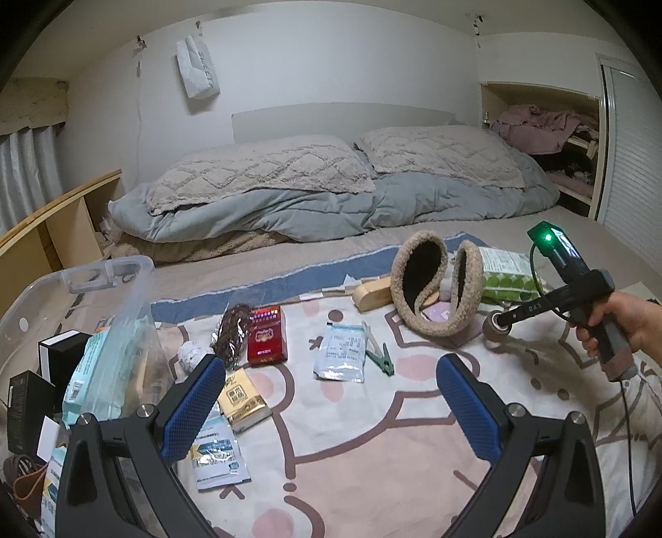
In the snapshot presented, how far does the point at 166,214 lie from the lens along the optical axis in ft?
1.924

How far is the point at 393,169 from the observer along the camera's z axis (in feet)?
2.413

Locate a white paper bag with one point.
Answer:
(197, 68)

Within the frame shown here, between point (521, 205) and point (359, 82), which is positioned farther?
point (359, 82)

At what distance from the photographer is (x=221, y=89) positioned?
0.752 meters

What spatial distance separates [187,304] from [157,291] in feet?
0.494

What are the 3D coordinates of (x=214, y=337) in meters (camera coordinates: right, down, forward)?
(-0.182, 0.086, 0.374)

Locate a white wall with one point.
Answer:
(315,62)

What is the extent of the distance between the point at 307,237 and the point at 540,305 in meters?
0.571

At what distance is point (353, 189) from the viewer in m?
0.692

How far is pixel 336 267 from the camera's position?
527 millimetres

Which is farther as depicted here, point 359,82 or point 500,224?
point 359,82

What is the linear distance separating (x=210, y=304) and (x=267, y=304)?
13.1cm

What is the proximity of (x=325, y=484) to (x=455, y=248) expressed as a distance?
557mm

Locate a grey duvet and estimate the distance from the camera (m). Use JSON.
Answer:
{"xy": [331, 207], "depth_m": 0.673}

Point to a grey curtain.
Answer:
(25, 166)

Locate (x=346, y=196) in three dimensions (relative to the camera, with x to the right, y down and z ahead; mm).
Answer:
(52, -245, 686)

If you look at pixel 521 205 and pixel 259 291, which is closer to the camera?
pixel 259 291

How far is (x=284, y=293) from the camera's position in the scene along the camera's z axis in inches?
18.22

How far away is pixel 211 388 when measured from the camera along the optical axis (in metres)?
0.095

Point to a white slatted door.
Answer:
(633,157)

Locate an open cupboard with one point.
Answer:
(546, 137)

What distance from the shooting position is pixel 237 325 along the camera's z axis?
1.236 ft
